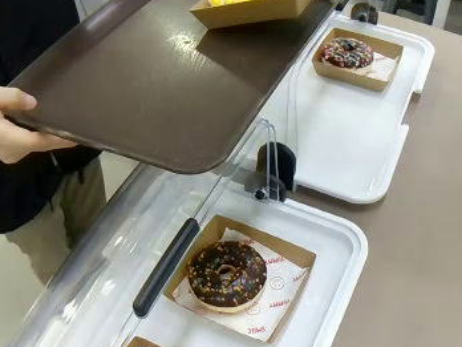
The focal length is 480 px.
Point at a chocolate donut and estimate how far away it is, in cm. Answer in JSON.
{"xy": [227, 274], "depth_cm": 56.4}
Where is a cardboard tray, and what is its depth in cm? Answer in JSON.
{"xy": [386, 48], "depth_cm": 85.3}
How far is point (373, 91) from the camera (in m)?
0.80
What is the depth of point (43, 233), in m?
0.95
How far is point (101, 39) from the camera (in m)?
0.52
